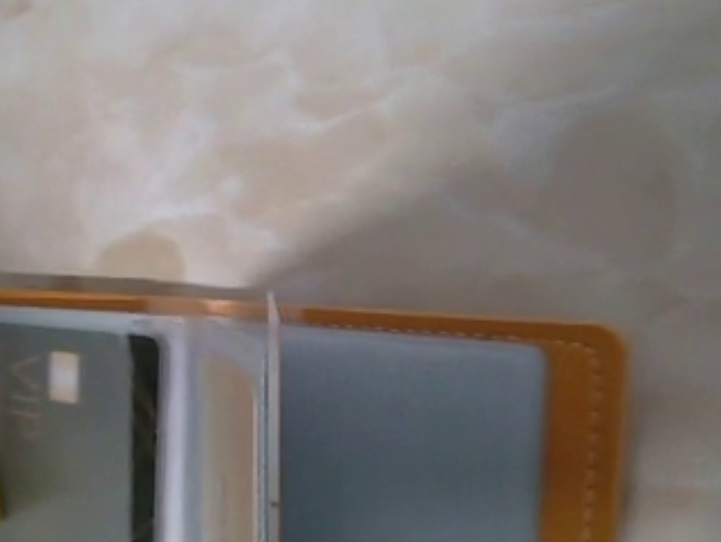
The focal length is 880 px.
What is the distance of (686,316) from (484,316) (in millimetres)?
32

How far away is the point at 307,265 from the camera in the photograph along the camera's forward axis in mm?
173

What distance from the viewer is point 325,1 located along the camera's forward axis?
17.3 cm

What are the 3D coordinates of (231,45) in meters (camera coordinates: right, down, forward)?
(-0.026, -0.045, 0.183)

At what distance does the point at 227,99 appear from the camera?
7.21 inches

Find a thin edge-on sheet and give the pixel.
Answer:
(272, 473)

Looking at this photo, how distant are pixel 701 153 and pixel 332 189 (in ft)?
0.210

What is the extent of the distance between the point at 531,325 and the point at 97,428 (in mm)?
94

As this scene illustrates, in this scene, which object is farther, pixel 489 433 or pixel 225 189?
pixel 225 189

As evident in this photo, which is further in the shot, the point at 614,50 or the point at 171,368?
the point at 171,368

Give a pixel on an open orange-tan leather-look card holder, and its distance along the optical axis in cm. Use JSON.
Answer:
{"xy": [574, 496], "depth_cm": 14.2}

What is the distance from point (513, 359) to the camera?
0.477 ft

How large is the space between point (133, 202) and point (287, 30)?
0.166ft

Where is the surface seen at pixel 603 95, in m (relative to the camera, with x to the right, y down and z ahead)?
(0.038, -0.028, 0.149)

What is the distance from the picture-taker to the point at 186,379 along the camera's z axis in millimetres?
172

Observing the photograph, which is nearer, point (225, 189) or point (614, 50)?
point (614, 50)

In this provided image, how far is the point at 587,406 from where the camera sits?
144 mm

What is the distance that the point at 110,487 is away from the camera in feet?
0.592

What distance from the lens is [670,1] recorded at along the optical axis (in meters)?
0.145
